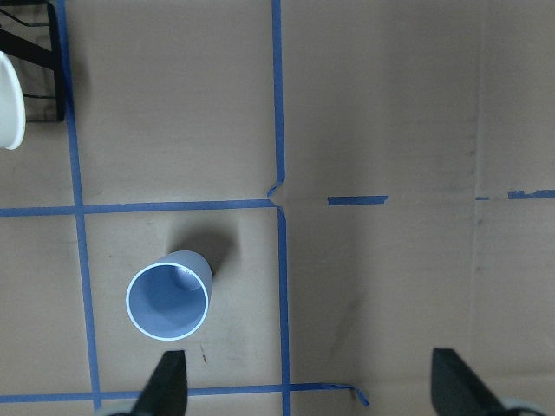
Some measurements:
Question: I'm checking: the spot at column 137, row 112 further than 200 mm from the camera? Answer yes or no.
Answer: yes

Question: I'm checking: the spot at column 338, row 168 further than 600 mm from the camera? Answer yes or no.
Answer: no

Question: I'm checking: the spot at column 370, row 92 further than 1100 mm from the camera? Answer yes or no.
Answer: no

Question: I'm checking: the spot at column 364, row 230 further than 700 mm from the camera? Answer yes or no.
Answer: no

